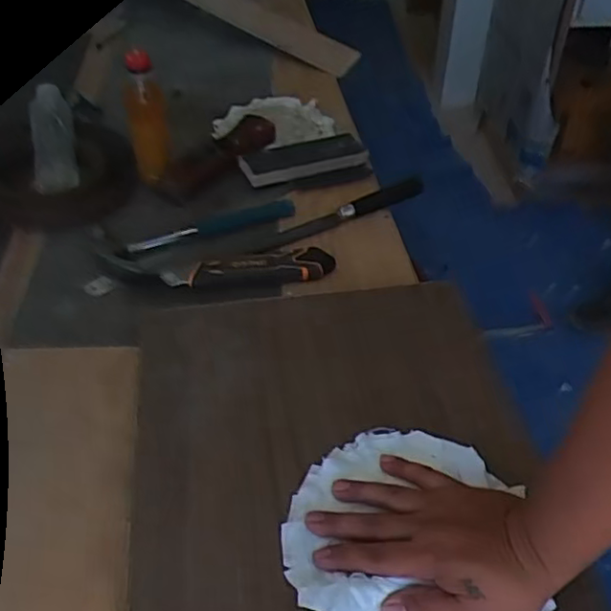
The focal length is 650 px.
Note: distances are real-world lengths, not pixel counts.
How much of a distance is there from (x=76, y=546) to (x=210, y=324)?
24.4 cm

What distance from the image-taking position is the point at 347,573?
0.461 m

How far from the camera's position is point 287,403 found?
0.599 meters

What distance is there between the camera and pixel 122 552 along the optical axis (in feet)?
1.670

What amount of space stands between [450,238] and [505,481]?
1195 mm

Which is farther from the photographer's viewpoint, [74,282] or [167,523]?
[74,282]

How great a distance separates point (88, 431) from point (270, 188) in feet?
1.427

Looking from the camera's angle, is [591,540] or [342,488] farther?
[342,488]

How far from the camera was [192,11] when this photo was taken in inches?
50.81

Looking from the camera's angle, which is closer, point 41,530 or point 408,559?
point 408,559

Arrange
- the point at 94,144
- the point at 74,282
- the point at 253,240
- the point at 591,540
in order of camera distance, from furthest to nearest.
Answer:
1. the point at 94,144
2. the point at 253,240
3. the point at 74,282
4. the point at 591,540

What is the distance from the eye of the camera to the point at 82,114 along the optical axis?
1.004 meters

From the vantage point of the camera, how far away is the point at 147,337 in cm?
66.1

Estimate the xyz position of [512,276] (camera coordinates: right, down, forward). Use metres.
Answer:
(0.558, -0.079, 1.739)

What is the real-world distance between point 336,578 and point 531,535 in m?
0.138

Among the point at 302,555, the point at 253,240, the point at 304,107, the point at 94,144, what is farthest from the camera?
the point at 304,107

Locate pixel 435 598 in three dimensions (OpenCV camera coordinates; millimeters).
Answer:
(87, 196, 433)

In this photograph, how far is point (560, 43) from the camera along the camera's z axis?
1.599 meters

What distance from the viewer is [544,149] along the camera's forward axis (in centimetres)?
185.0

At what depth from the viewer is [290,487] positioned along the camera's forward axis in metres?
0.533

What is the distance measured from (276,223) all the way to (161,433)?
13.99 inches

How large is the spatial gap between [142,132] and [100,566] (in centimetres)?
55.4

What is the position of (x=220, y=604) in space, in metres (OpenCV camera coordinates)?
(-0.060, 0.211, 0.456)
